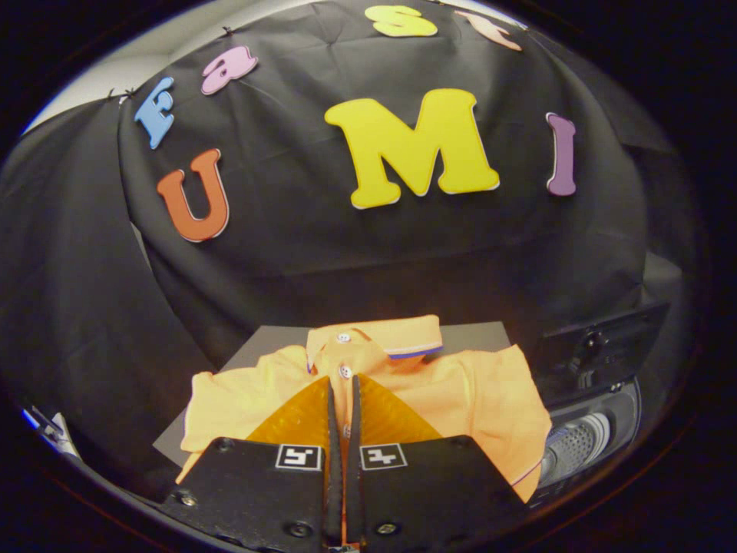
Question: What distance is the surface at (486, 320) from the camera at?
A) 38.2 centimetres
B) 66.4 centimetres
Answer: B)

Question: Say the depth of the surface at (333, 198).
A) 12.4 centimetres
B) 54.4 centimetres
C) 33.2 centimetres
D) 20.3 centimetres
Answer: B)

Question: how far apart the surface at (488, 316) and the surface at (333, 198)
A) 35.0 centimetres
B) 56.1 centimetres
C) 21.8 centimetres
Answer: B)

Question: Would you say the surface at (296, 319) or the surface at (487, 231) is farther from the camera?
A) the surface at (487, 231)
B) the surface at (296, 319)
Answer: B)

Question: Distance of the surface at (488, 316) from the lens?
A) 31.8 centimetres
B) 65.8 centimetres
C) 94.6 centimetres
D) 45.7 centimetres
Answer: B)

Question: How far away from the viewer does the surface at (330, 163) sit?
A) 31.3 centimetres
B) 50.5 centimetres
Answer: B)

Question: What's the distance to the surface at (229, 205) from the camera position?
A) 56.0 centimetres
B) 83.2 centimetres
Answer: A)

